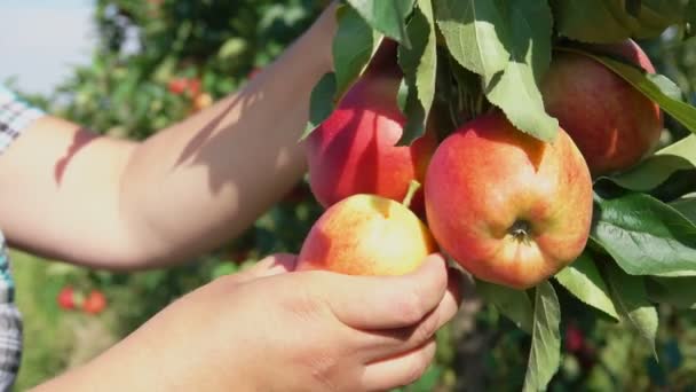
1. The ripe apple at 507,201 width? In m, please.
0.079
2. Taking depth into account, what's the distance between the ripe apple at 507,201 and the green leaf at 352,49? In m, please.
0.101
